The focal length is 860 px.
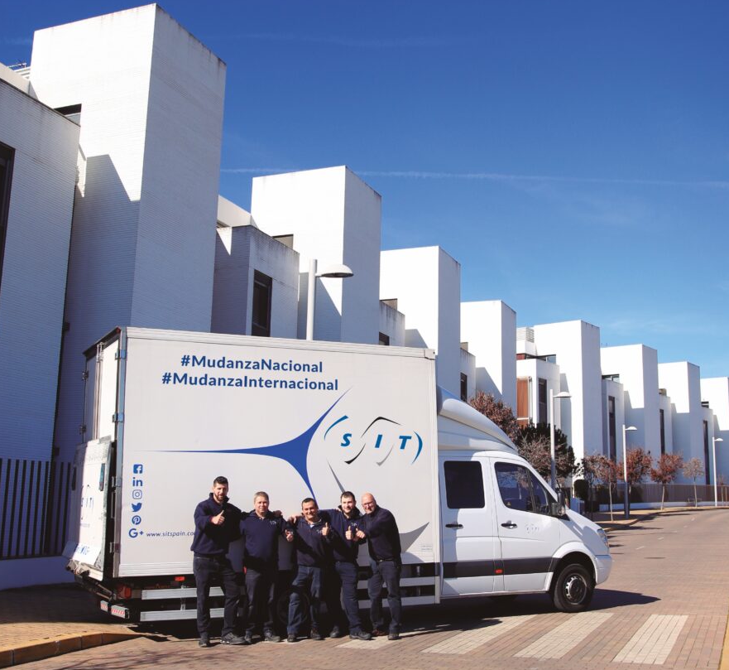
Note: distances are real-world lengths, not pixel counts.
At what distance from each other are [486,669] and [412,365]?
390 cm

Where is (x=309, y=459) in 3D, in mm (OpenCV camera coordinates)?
(-651, 1480, 10239)

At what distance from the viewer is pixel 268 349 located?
33.8 ft

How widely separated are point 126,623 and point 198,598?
83.9 inches

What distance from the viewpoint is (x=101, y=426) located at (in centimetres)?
1006

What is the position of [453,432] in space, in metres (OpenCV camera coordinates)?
(1.19, 1.30, 11.45)

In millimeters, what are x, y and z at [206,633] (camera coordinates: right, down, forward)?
(-1766, 3329, 9605)

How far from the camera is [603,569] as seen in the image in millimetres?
12298

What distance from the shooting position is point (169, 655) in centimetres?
915

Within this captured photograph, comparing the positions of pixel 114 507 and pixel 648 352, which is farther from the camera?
pixel 648 352

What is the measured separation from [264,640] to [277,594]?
0.54 meters

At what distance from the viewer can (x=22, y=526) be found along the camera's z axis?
576 inches

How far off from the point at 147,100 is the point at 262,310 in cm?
722

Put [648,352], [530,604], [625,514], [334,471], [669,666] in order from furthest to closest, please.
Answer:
[648,352], [625,514], [530,604], [334,471], [669,666]

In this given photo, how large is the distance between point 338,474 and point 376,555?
1.06 metres

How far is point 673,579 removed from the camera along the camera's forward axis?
55.7ft

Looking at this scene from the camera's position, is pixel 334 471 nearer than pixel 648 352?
Yes

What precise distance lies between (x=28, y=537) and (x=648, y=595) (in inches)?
412

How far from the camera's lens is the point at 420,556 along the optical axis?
10.6 meters

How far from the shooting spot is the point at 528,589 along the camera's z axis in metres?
11.6

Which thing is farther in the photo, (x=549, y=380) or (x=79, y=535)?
(x=549, y=380)

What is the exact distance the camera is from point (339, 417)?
10479mm

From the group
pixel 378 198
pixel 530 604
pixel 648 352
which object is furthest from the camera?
pixel 648 352
